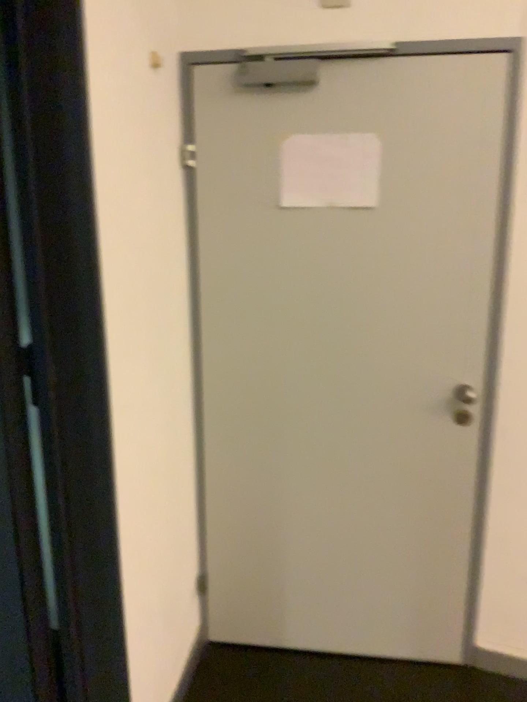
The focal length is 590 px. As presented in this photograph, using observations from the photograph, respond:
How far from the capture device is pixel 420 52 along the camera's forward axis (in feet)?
5.58

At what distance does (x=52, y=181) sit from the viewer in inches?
48.4

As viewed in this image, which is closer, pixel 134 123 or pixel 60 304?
pixel 60 304

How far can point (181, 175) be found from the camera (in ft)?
6.19

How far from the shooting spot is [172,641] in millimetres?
1970

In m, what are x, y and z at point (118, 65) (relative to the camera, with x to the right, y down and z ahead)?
(-0.35, -0.68, 1.45)

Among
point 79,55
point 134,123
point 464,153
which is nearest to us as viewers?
point 79,55

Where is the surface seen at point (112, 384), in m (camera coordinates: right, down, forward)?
(-0.37, 0.10, 1.46)

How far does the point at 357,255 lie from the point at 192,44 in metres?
0.81

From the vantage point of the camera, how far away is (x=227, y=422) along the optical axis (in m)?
2.04

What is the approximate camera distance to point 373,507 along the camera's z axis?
2.04 m

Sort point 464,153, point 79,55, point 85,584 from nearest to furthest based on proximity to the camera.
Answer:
1. point 79,55
2. point 85,584
3. point 464,153

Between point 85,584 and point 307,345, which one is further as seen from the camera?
point 307,345

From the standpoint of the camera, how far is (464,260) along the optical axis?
1.82m

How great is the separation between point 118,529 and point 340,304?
37.1 inches

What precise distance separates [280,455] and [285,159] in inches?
38.5

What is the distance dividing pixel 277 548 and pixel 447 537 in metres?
0.59

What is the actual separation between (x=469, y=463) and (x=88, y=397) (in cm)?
128

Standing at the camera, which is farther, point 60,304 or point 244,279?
point 244,279

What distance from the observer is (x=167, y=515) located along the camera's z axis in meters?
1.93

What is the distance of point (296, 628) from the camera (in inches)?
86.1

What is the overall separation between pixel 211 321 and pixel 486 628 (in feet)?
4.71

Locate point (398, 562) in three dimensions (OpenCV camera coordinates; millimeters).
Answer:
(475, 767, 2074)
